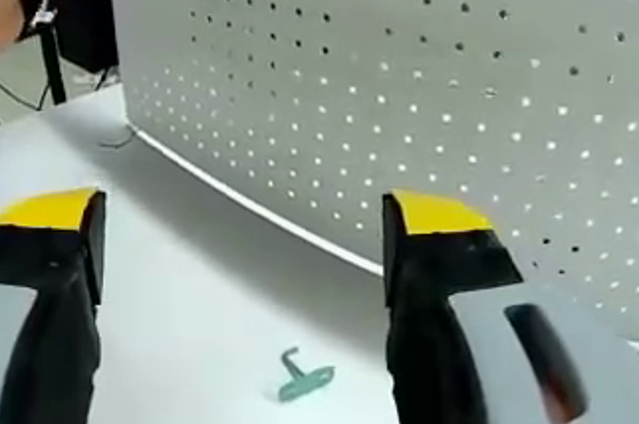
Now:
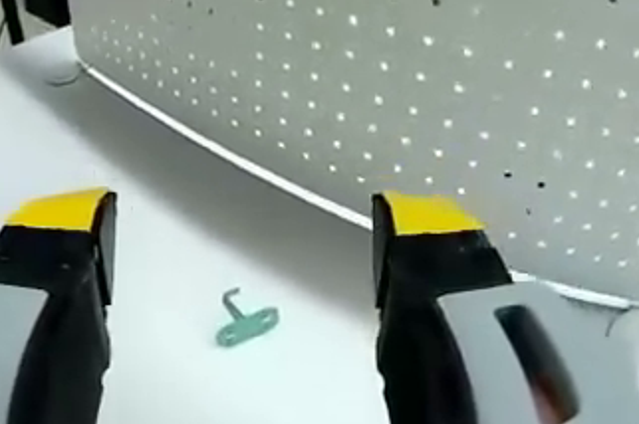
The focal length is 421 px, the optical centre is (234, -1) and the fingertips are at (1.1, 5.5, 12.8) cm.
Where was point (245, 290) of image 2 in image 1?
[305, 350]
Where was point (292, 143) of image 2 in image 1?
[347, 214]
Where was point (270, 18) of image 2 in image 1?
[330, 101]
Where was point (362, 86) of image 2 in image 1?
[416, 166]
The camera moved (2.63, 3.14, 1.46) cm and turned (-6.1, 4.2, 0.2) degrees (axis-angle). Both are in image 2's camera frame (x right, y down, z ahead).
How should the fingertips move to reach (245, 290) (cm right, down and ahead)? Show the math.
Match in image 1: (305, 350)
Lens distortion: too large to triangulate
Depth by eye ≈ 25.0 cm
Right of the camera ≈ 0.8 cm
Down from the camera ≈ 21.0 cm
Offset = (right, down, depth) − fingertips = (0.8, 21.0, 25.0) − (1.1, 5.5, 12.8) = (-0.3, 15.5, 12.2) cm
Between the fingers? no
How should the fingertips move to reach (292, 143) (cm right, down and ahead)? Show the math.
Match in image 1: (347, 214)
Lens distortion: too large to triangulate
Depth by eye ≈ 33.1 cm
Right of the camera ≈ 4.8 cm
Down from the camera ≈ 11.9 cm
Offset = (right, down, depth) − fingertips = (4.8, 11.9, 33.1) − (1.1, 5.5, 12.8) = (3.7, 6.4, 20.3) cm
Between the fingers? no
